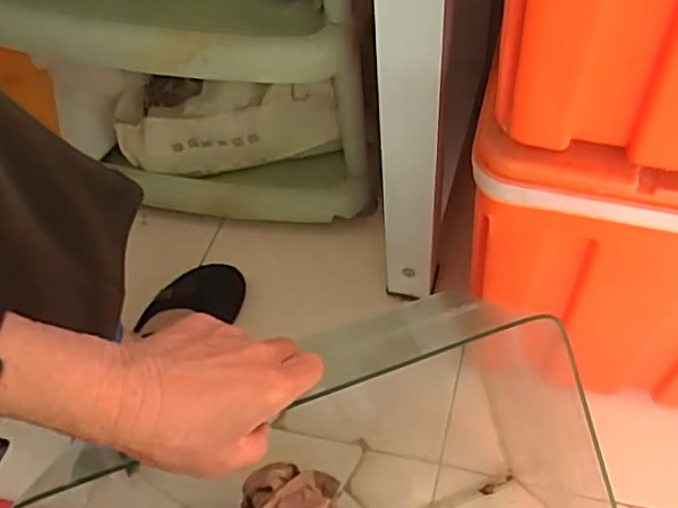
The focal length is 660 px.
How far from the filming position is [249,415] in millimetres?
365

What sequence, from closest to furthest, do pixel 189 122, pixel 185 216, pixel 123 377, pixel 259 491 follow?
pixel 123 377 → pixel 259 491 → pixel 189 122 → pixel 185 216

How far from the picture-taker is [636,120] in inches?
14.93

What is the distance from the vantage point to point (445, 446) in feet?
2.13

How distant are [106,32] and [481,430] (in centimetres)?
50.7

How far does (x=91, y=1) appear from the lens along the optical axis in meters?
0.72

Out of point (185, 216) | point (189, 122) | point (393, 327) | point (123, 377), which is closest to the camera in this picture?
point (123, 377)

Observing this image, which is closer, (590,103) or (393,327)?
(590,103)

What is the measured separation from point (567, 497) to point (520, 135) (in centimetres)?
39.1

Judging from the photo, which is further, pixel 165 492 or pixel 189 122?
pixel 189 122

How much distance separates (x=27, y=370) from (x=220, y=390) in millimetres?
87

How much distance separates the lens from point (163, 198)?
813mm

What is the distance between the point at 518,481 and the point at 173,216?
49.7 centimetres

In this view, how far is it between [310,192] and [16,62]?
306 mm

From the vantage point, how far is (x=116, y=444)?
33.8 cm

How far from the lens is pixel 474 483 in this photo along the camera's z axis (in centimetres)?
63.2

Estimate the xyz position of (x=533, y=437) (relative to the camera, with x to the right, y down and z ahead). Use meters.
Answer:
(0.194, 0.183, 0.632)

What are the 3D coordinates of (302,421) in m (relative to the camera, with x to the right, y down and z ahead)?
(-0.033, 0.170, 0.679)

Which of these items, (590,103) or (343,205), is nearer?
(590,103)

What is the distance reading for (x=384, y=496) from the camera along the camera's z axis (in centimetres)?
64.2

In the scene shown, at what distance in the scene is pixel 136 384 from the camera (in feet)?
1.11

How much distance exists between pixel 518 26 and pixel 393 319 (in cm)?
33.9

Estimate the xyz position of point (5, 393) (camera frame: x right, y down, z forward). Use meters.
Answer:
(-0.142, 0.061, 0.313)
